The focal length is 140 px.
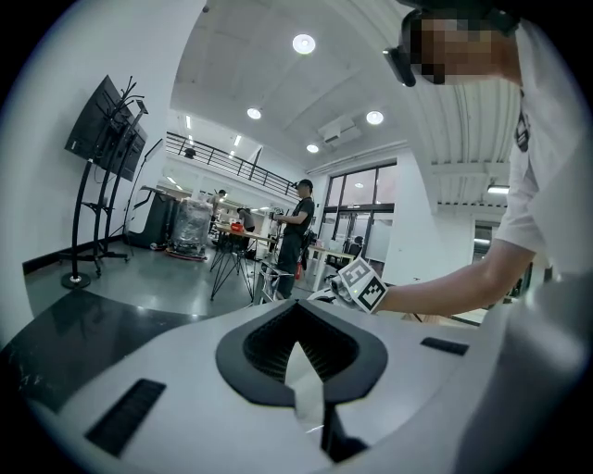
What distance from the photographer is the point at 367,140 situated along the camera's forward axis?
186.74 inches

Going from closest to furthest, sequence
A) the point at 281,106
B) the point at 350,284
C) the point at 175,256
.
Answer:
the point at 350,284, the point at 175,256, the point at 281,106

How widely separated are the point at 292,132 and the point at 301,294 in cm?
676.7

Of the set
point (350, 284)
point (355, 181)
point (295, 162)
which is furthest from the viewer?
point (295, 162)

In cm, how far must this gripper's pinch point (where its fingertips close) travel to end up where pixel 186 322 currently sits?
32.5

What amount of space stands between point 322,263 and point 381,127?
551.8 centimetres

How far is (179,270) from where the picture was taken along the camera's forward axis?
1.559m

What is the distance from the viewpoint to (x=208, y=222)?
7.487 feet

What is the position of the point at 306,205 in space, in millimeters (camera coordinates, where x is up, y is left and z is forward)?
(336, -113, 1642)

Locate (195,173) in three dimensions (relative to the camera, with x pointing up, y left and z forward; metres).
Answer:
(2.289, 3.900, 4.426)

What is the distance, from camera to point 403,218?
12.095ft

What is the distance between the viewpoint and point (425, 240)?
3.076m

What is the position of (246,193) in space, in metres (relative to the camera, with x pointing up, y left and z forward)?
(1.875, 2.424, 6.325)

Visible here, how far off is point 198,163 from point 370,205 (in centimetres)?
678.6

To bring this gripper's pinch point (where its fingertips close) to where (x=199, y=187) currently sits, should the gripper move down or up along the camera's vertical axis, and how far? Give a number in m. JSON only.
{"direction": "up", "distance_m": 1.823}

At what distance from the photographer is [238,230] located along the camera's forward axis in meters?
1.369

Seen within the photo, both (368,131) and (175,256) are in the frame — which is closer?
(175,256)

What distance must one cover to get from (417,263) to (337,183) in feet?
16.366

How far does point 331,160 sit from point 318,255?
4.696 meters

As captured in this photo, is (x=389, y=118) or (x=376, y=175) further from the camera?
(x=376, y=175)

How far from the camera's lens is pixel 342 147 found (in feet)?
19.004

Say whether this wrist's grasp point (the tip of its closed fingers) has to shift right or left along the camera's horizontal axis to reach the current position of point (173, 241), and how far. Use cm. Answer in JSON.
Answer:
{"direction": "left", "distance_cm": 215.4}

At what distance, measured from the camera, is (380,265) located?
14.044 feet

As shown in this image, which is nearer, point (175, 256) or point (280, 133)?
point (175, 256)

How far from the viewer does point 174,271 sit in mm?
1472

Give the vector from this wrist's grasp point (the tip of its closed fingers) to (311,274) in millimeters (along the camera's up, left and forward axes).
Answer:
(-1040, -387, 3464)

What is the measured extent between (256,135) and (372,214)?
238.35 inches
